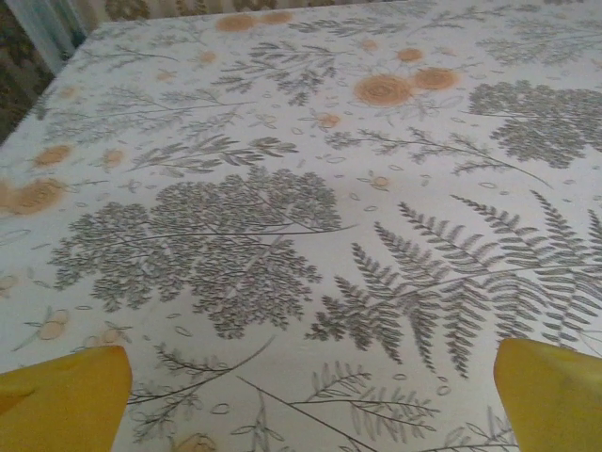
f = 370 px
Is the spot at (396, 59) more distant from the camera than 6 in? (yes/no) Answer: yes
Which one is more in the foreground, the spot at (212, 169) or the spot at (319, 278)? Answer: spot at (319, 278)
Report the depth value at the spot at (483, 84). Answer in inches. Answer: 10.4
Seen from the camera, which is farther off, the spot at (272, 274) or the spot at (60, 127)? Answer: spot at (60, 127)
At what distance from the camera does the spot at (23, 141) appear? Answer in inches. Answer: 10.4
